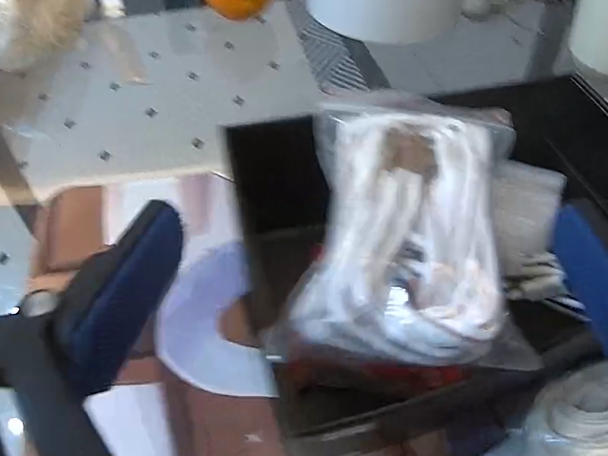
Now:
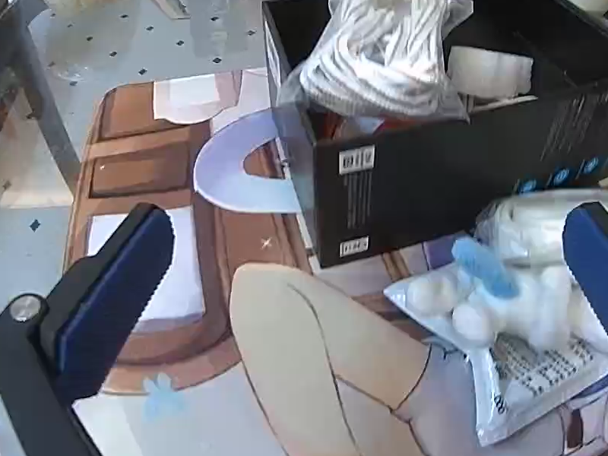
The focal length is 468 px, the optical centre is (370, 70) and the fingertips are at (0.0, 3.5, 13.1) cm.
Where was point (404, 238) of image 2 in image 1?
[418, 435]
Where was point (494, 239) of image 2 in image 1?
[527, 452]
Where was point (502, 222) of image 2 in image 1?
[537, 427]
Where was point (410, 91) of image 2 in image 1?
[462, 352]
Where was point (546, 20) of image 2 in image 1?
[580, 124]
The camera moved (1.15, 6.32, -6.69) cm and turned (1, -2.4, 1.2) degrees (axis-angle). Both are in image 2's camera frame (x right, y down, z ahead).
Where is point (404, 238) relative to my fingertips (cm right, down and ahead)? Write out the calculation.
Same point in image 1: (418, 435)
Lens distortion: too large to triangulate
Depth by eye ≈ 19.6 cm
Right of the camera ≈ 1.5 cm
Down from the camera ≈ 7.4 cm
From the fingertips = (right, down, depth) - fingertips = (1.5, 7.4, 19.6) - (0.0, 3.5, 13.1) = (1.5, 3.9, 6.5) cm
If I closed now, would that point be between the fingertips? no
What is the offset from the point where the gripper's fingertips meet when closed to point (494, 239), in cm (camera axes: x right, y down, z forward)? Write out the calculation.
Same point in image 1: (527, 452)
Lens distortion: too large to triangulate
Depth by eye ≈ 16.8 cm
Right of the camera ≈ 4.8 cm
Down from the camera ≈ 6.5 cm
From the fingertips = (right, down, depth) - fingertips = (4.8, 6.5, 16.8) - (0.0, 3.5, 13.1) = (4.8, 3.0, 3.7) cm
If I closed now, would that point be between the fingertips? no
